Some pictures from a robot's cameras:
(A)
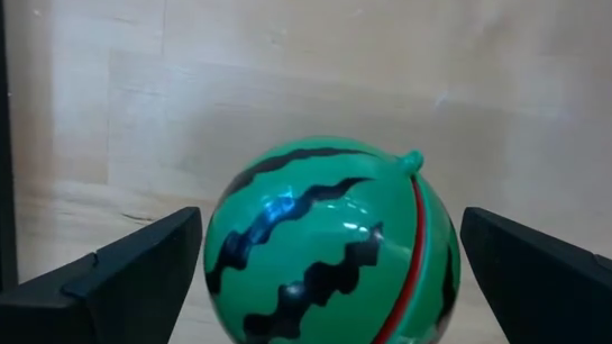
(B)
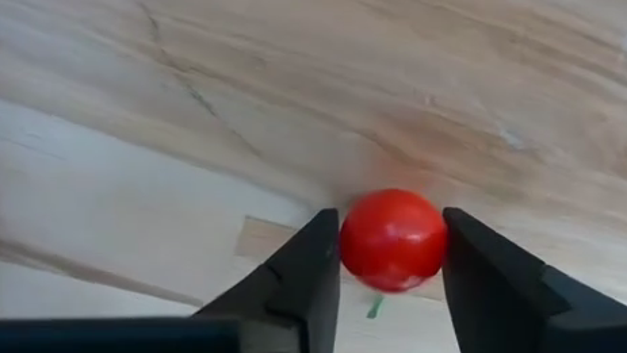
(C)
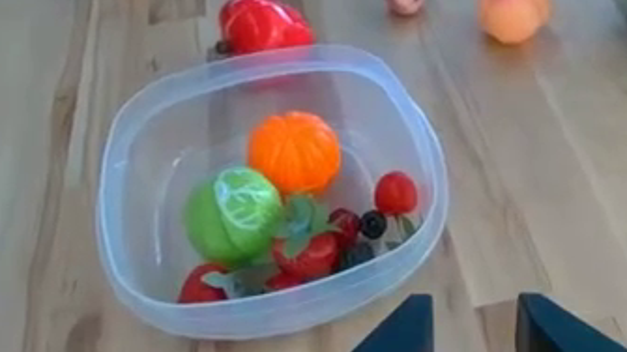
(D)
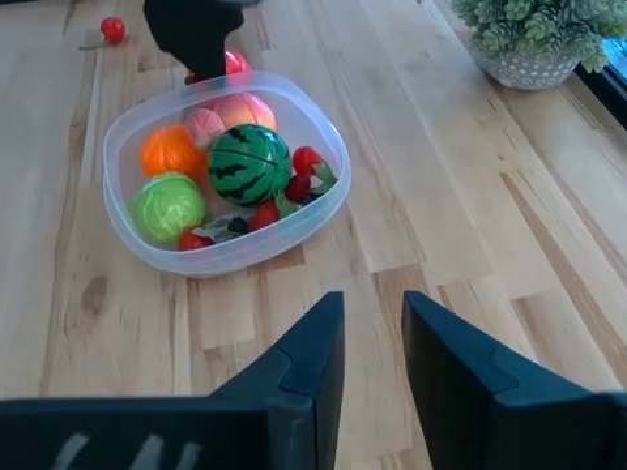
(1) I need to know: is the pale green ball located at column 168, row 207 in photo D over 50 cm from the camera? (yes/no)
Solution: No.
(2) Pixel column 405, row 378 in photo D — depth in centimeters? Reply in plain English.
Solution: Depth: 26.7 cm.
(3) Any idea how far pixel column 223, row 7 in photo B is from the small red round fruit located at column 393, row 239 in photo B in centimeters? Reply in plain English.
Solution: Straight line: 5.7 cm.
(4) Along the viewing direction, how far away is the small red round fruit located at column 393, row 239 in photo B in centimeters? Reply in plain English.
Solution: Its depth is about 9.1 cm.
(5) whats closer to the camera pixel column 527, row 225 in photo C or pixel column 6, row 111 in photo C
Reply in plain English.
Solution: Closer: pixel column 527, row 225 in photo C
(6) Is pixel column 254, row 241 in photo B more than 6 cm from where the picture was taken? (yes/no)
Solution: Yes.
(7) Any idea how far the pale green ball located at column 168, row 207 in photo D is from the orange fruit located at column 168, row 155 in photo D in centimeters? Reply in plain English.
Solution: Close to 4.9 cm.
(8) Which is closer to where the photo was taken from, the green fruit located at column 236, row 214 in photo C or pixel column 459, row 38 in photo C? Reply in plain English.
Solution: The green fruit located at column 236, row 214 in photo C is closer.
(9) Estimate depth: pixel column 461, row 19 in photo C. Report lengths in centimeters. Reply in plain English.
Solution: 46.4 cm or so.
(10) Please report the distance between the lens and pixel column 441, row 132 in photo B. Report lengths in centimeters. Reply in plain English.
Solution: It's about 9.6 cm away.
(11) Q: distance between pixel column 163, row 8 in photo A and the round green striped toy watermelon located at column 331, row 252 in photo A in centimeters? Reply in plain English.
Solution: Looks like 9.0 cm.
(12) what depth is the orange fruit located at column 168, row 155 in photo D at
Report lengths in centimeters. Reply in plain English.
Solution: I'd say 32.5 cm.
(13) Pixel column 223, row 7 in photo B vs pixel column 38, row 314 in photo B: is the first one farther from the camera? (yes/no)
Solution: No.
